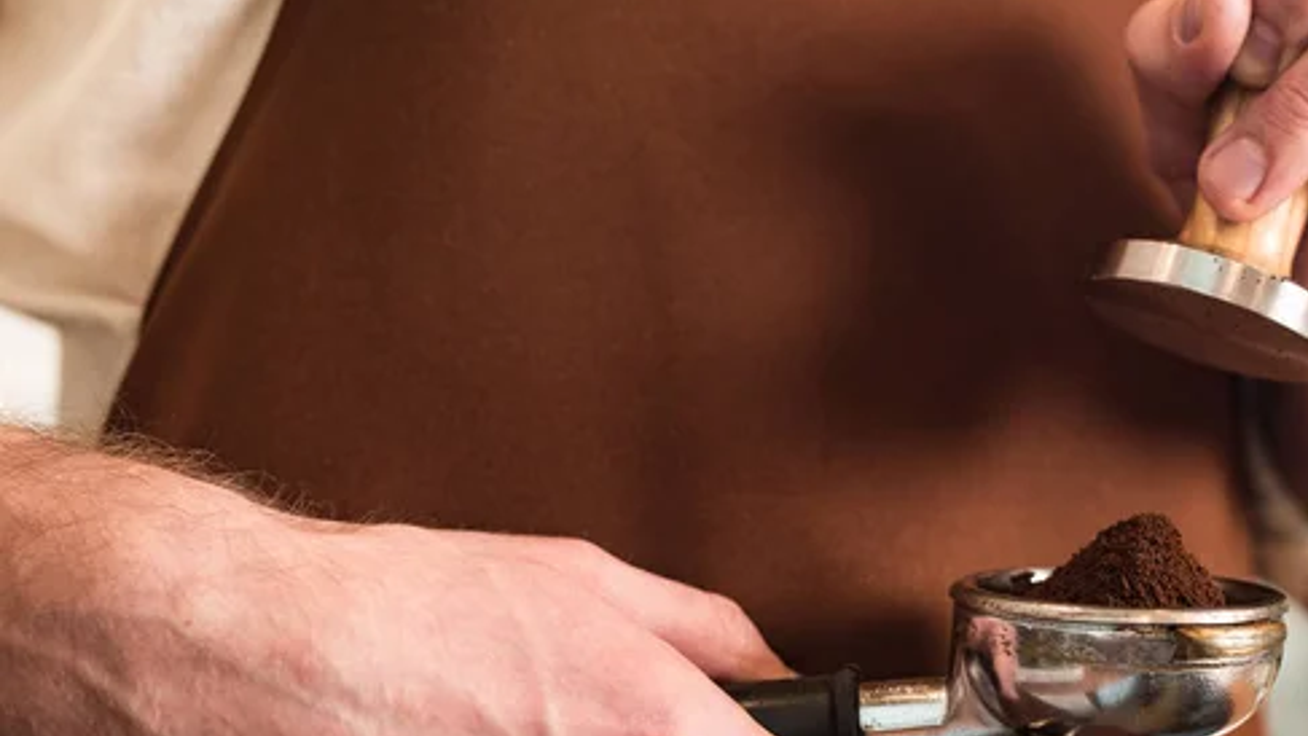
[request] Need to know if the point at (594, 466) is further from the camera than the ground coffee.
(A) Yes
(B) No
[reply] A
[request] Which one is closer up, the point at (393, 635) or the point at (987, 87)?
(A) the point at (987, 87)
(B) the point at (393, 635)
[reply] B
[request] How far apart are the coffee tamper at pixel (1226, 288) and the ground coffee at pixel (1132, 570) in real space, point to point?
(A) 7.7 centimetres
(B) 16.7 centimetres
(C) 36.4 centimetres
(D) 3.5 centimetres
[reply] A
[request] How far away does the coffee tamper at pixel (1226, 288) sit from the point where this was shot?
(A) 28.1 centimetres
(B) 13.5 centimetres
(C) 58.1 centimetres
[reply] C
